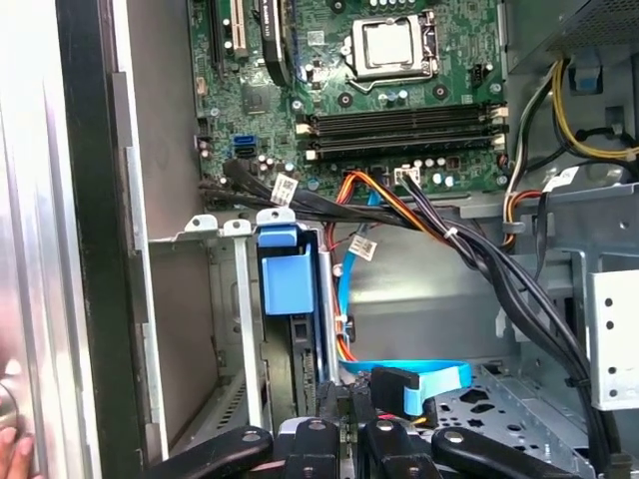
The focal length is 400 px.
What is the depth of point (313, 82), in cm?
31.4
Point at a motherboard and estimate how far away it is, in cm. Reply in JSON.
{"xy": [316, 90], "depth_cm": 31.5}
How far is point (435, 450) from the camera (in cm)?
10.6
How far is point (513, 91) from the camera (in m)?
0.320
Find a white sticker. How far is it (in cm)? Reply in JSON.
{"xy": [285, 187], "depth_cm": 24.5}
